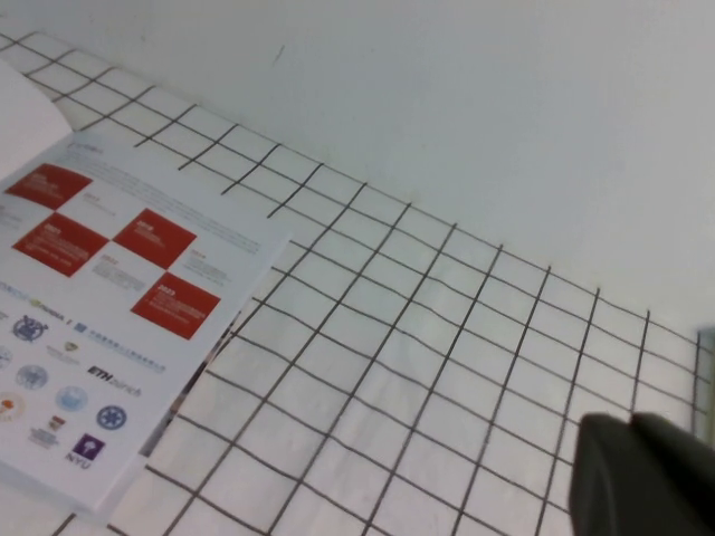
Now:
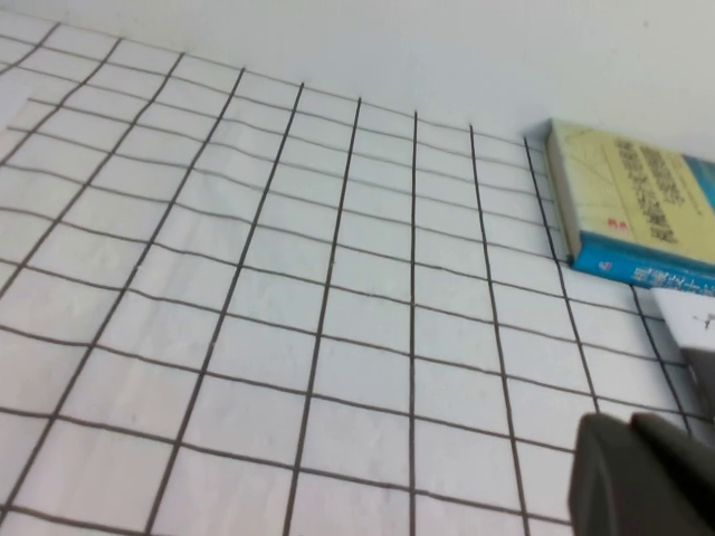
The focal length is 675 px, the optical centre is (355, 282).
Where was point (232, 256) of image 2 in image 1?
[409, 418]
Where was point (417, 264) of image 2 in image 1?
[559, 459]
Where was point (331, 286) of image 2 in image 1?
[481, 466]
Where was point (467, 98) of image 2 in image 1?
[649, 290]
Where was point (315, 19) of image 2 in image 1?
[525, 201]
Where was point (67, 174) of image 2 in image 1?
[305, 320]
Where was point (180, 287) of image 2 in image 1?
[366, 441]
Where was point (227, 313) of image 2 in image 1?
[395, 473]
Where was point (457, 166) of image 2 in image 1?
[623, 357]
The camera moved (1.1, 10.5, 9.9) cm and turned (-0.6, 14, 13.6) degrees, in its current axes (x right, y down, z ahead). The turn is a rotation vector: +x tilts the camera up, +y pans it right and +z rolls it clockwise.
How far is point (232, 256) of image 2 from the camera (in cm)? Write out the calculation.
Match in image 1: (409, 418)
Lens distortion: small
With the camera's turn undone = (409, 418) rotated by (0.6, -14, -13.6) degrees = (275, 414)
Shift in y = 414 - 256 = 158 px
Pixels from centre = 414 - 282 = 132 px
Depth = (focal length * move down - pixels from centre * move ahead) / shift = (675 * 10.5 - 132 * 9.9) / 158 = (7087.5 - 1306.8) / 158 = 5780.7 / 158 = 36.6 cm
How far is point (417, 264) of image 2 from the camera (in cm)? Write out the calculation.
Match in image 1: (559, 459)
Lens distortion: small
With the camera's turn undone = (559, 459) rotated by (0.6, -14, -13.6) degrees = (422, 412)
Shift in y = 412 - 264 = 148 px
Pixels from centre = 412 - 282 = 130 px
Depth = (focal length * move down - pixels from centre * move ahead) / shift = (675 * 10.5 - 130 * 9.9) / 148 = (7087.5 - 1287) / 148 = 5800.5 / 148 = 39.2 cm
